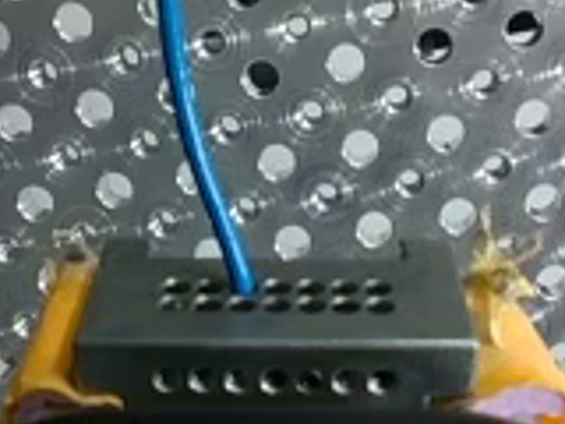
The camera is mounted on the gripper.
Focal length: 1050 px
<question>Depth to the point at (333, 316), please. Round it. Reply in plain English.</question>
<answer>The z-distance from the camera to the point at (333, 316) is 0.11m.</answer>
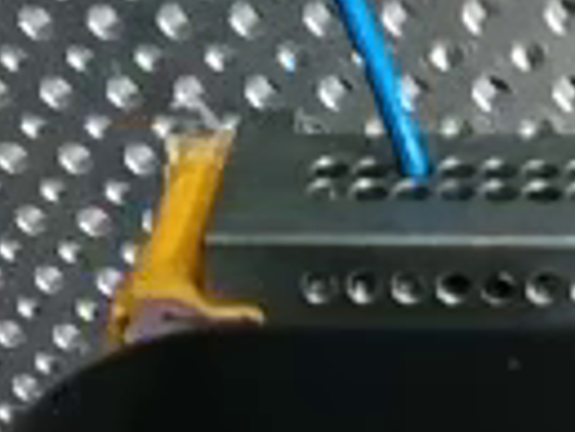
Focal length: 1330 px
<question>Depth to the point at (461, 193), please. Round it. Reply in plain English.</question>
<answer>The z-distance from the camera to the point at (461, 193) is 0.12m.</answer>
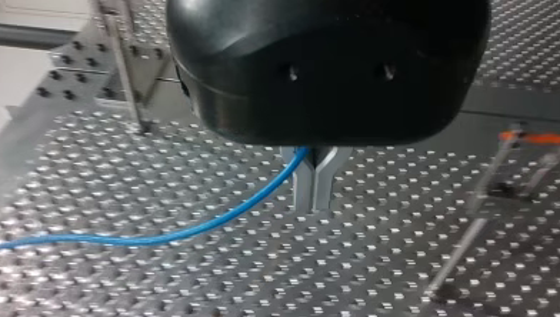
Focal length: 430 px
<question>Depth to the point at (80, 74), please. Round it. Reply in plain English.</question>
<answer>The z-distance from the camera to the point at (80, 74) is 0.49m.</answer>
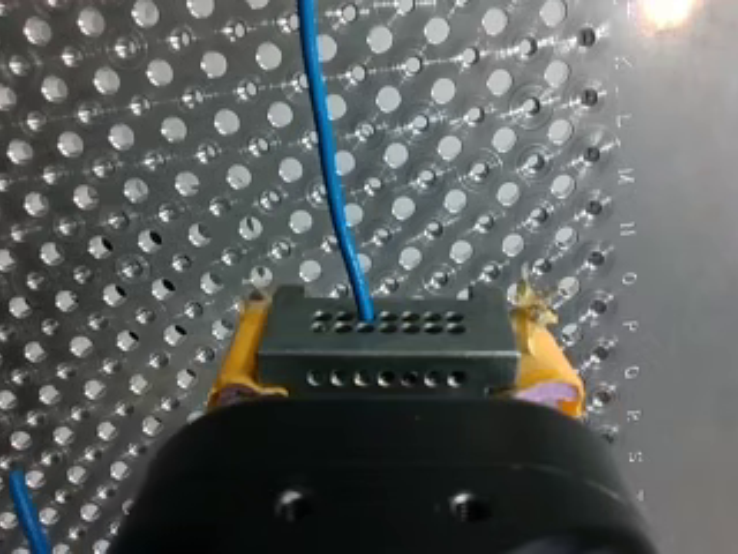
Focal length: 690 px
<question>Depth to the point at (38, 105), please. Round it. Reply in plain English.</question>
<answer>The z-distance from the camera to the point at (38, 105) is 0.26m.</answer>
